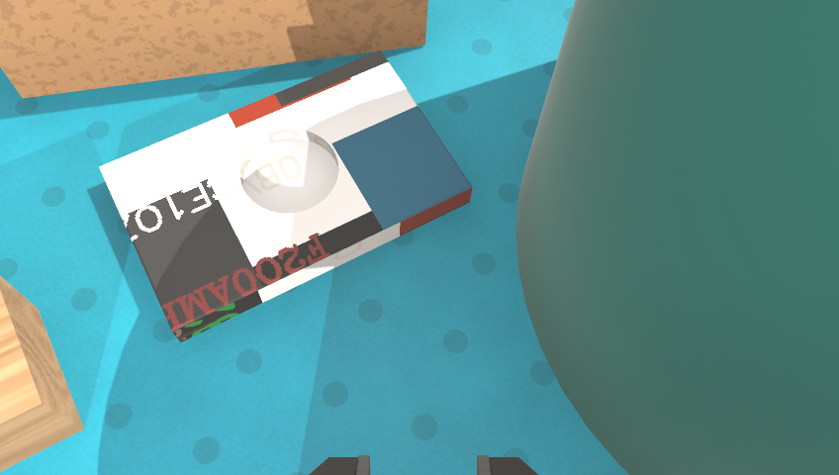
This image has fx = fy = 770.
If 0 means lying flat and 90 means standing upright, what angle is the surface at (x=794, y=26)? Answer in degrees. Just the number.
90

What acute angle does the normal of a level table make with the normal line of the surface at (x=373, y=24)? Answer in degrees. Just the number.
90

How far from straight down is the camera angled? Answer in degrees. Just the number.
26

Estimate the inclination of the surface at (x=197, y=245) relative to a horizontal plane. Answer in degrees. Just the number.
0

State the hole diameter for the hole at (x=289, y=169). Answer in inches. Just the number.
0.9

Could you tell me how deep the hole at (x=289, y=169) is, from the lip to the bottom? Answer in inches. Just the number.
0.2

